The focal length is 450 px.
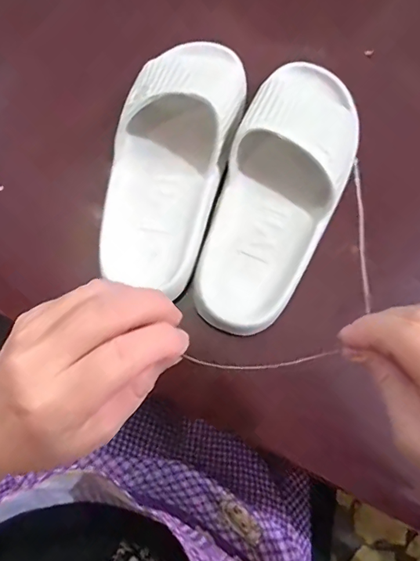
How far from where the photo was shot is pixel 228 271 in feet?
1.307

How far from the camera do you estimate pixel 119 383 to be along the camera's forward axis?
0.649 ft

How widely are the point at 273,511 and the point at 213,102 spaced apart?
1.456 feet

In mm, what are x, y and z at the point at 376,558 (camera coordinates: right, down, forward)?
(374, 626, 1008)

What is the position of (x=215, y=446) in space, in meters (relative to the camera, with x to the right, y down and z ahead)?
(0.007, 0.210, 0.569)

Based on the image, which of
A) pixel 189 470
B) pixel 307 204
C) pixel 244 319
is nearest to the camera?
pixel 244 319

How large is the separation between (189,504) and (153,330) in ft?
1.097

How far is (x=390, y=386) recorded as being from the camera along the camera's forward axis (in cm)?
21.6

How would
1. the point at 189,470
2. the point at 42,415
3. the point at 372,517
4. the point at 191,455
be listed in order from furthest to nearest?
the point at 372,517
the point at 191,455
the point at 189,470
the point at 42,415

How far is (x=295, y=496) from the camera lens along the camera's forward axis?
529mm

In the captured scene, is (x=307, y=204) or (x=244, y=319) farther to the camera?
(x=307, y=204)

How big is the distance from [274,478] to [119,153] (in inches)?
16.02

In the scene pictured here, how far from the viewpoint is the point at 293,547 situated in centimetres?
49.6

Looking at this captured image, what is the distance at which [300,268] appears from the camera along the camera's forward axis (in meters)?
0.390

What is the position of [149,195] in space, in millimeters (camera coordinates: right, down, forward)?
(-54, -77, 404)

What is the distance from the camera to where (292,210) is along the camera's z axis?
1.376ft

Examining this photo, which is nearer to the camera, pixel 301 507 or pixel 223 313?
pixel 223 313

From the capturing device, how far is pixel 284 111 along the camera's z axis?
39.2 centimetres

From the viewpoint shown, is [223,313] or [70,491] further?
[223,313]

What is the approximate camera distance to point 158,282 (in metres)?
0.379

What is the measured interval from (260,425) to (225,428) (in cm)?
4.5

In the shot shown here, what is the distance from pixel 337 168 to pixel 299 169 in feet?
0.154
